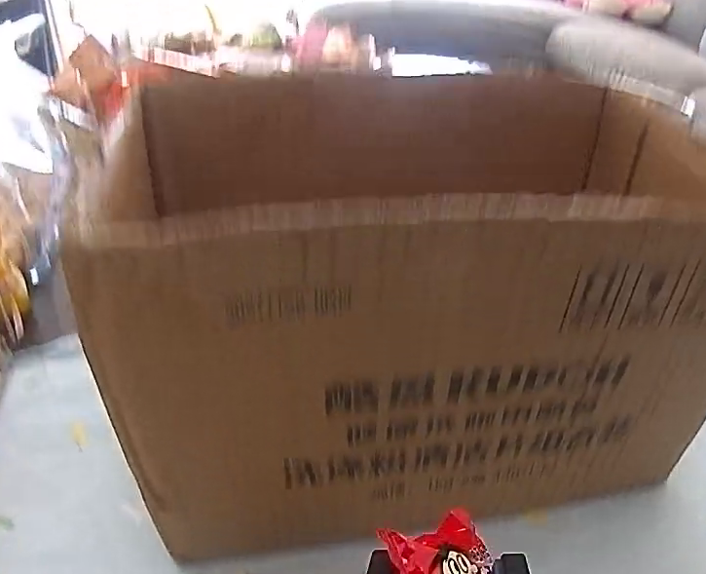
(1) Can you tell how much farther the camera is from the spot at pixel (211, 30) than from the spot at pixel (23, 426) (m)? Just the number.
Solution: 0.269
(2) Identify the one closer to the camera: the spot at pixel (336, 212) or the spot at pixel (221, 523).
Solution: spot at pixel (336, 212)
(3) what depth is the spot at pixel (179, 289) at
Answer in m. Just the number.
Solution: 0.147
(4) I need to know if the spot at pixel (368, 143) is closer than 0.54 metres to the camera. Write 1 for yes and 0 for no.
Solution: 1
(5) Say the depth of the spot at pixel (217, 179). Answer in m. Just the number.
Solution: 0.280
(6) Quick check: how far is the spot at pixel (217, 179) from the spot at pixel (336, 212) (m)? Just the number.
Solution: 0.151
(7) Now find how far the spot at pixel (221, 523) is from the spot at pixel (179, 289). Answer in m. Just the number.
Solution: 0.106
